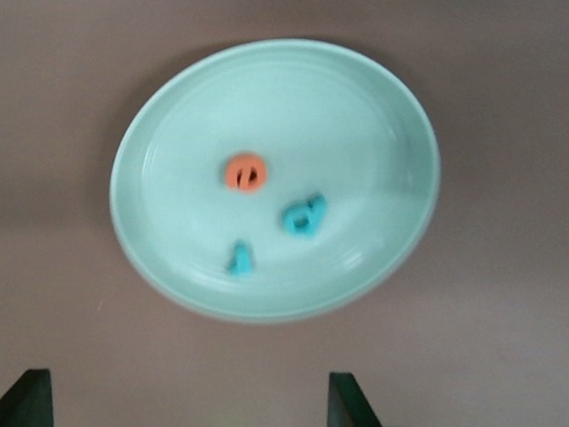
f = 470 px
How far should the hand move laterally to line up with the blue plate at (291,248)? Answer: Probably 0.059 m right.
How far forward of the tool tip is the blue plate, along the tool axis? Answer: About 0.174 m.
